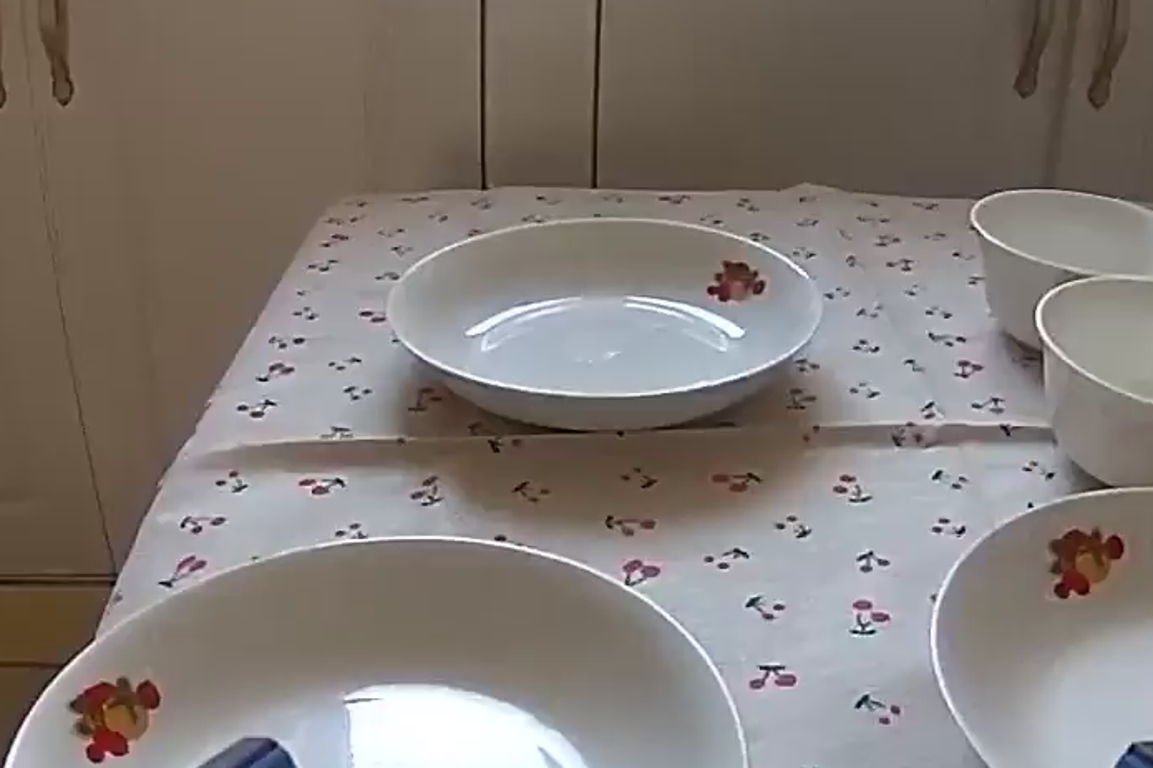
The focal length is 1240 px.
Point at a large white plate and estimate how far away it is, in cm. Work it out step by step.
Position in the image: (549, 322)
Edge pixels: (390, 323), (817, 323)
Apparent size = 817 - 390 = 427 px
Physical size ≈ 17.6 cm
Distance from the camera = focal length × physical size / apparent size = 1240 × 17.6 / 427 = 51.1 cm
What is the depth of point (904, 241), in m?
0.668
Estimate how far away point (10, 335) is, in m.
0.946
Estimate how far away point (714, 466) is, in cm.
45.8
